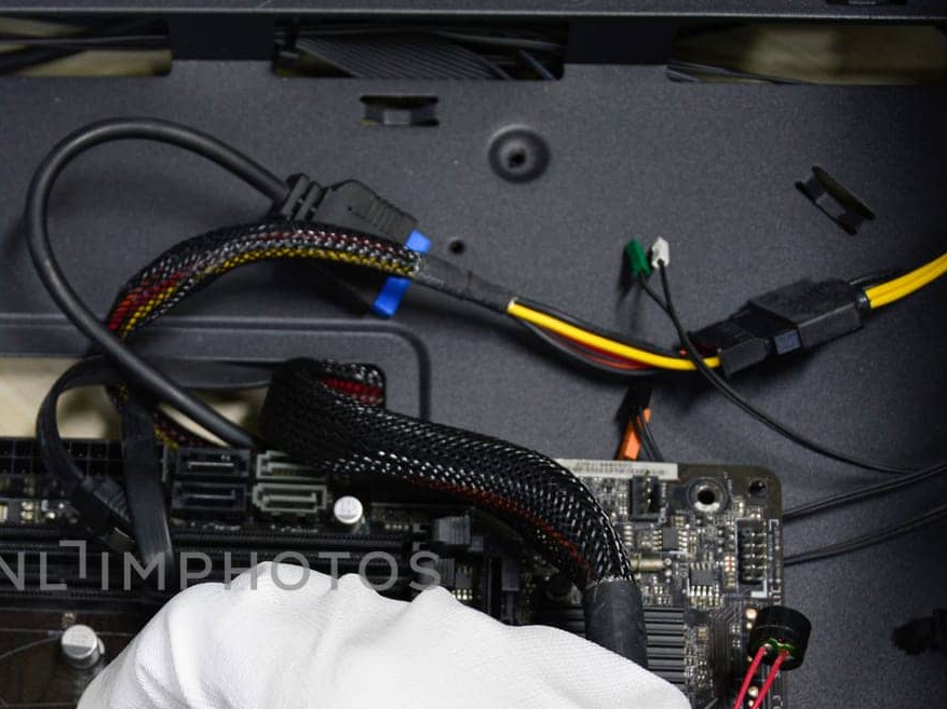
Give me the depth of pixel 896,183.
Relative to the camera, pixel 896,183 sits at a depth of 18.6 in.
How far is the black cable connector seen at 784,324 from where the picture was taken?
The estimated depth of the black cable connector seen at 784,324 from the camera is 17.9 in.
Can you estimate how far the black cable connector seen at 784,324 is from the yellow cable seen at 601,341?
From the yellow cable seen at 601,341 to the black cable connector seen at 784,324 it is 1.6 in.
Work out how far the yellow cable seen at 601,341 is from the camera's viewpoint.
The yellow cable seen at 601,341 sits 17.9 in from the camera.
Distance of the black power wire seen at 67,292 from the lens?
From where the picture was taken, the black power wire seen at 67,292 is about 17.4 in away.
Depth of pixel 138,191 from the viewer?
Pixel 138,191 sits 19.1 in from the camera.
How far back from the lens is the sleeved black cable seen at 472,482?
Along the camera's viewing axis, the sleeved black cable seen at 472,482 is 16.8 in out.
Need depth of pixel 400,380 from the camera.
Pixel 400,380 has a depth from the camera of 18.5 in.
